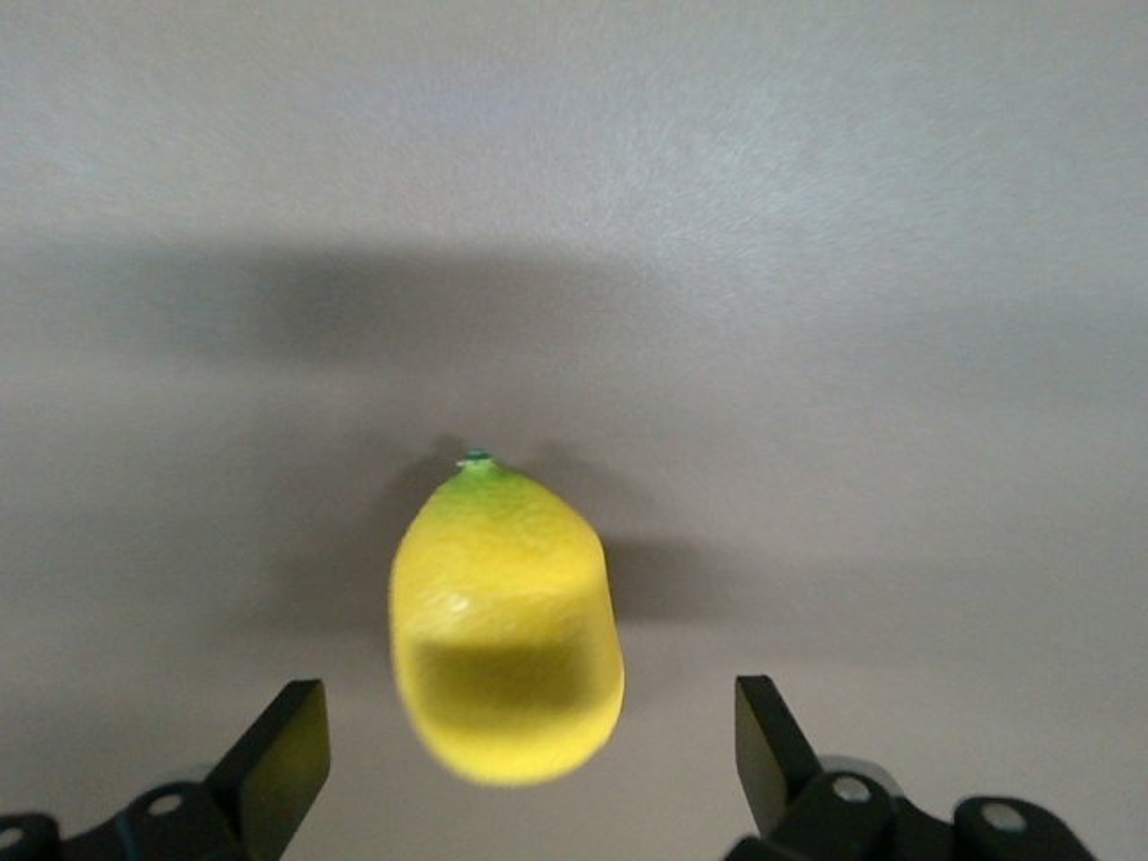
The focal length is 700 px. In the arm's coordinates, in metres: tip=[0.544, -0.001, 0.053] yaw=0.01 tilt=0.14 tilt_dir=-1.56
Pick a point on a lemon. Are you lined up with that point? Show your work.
Lemon: at (510, 623)
Where the gripper would land: (532, 686)
Offset right in the image ≈ -0.004 m
Offset up in the image ≈ 0.018 m
Image right, in the arm's axes = (cos(yaw), sin(yaw)) = (cos(0.01), sin(0.01)) = (1.000, 0.010)
Image up, in the arm's axes = (-sin(yaw), cos(yaw)) = (-0.010, 1.000)
Move = offset right × image right + offset up × image up = -0.004 × (1.000, 0.010) + 0.018 × (-0.010, 1.000) = (-0.004, 0.018) m
New position = tip + move = (0.544, -0.001) + (-0.004, 0.018) = (0.540, 0.017) m
Distance to move = √((-0.004)² + 0.018²) = 0.018 m
Lined up (within 0.02 m)? 0.018 < 0.02, so yes
